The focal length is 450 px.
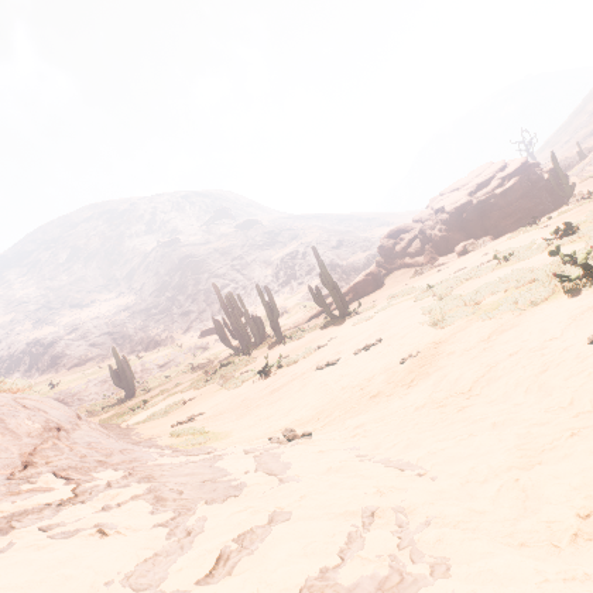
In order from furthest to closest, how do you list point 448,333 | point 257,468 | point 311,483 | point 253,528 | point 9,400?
point 448,333
point 9,400
point 257,468
point 311,483
point 253,528

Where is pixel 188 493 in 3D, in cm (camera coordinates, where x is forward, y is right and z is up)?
(298, -69, -128)

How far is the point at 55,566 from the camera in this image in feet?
6.65

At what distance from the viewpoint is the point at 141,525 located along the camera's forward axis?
2448mm

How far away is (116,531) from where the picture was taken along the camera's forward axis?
7.72ft

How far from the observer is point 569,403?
3.48 metres

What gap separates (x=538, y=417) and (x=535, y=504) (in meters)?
1.43

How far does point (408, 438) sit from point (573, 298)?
4.22 meters

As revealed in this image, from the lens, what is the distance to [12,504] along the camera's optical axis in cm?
286

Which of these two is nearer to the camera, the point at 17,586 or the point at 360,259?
the point at 17,586

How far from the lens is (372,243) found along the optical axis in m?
67.9

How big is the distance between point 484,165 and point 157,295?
178ft

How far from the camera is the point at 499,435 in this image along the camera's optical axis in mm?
3402

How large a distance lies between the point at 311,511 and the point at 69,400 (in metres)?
41.3

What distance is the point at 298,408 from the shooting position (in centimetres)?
781

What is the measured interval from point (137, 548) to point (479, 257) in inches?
779

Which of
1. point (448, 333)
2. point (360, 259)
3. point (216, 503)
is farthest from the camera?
point (360, 259)

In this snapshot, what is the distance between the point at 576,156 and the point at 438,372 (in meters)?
65.2

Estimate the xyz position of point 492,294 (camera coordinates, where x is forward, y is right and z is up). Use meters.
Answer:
(9.82, 4.37, 0.04)

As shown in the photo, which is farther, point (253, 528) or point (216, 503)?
point (216, 503)

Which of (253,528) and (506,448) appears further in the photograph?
(506,448)

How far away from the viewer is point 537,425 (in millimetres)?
3339

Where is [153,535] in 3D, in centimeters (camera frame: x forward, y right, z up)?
(230, -71, -120)
